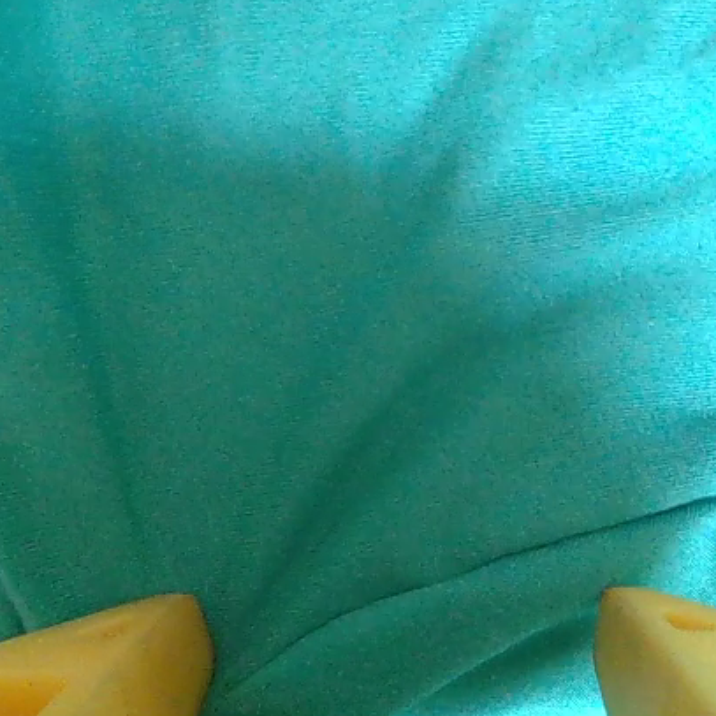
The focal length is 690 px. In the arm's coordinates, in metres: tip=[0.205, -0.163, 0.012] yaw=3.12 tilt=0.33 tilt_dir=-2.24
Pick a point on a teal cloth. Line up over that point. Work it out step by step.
Teal cloth: at (389, 303)
Spot straight below the gripper: (395, 621)
Offset right in the image ≈ 0.000 m
Offset up in the image ≈ 0.043 m
Image right, in the arm's axes = (cos(yaw), sin(yaw)) = (cos(3.12), sin(3.12)) = (-1.000, 0.022)
Image up, in the arm's axes = (-sin(yaw), cos(yaw)) = (-0.022, -1.000)
Move = offset right × image right + offset up × image up = 0.000 × (-1.000, 0.022) + 0.043 × (-0.022, -1.000) = (-0.001, -0.043) m
New position = tip + move = (0.205, -0.163) + (-0.001, -0.043) = (0.204, -0.206) m
Distance to move = √((-0.001)² + (-0.043)²) = 0.043 m
Lined up to begin with (within 0.02 m)? 0.043 ≥ 0.02, so no
